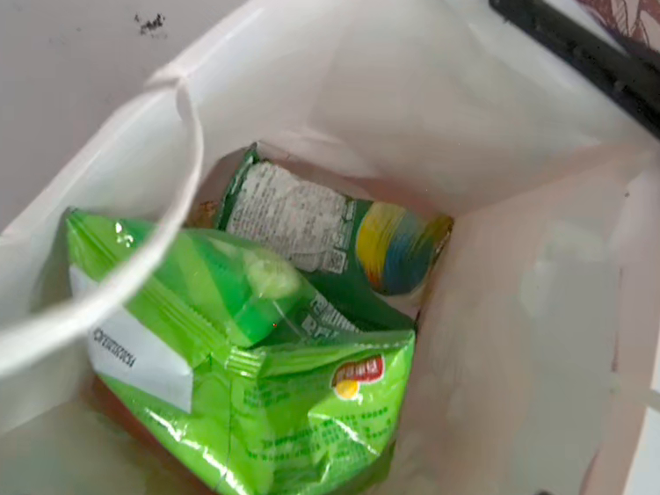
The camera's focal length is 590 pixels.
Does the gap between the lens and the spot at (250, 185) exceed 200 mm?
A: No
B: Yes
B
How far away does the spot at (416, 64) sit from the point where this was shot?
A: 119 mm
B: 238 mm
B
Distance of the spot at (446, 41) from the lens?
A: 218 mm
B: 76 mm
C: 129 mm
A
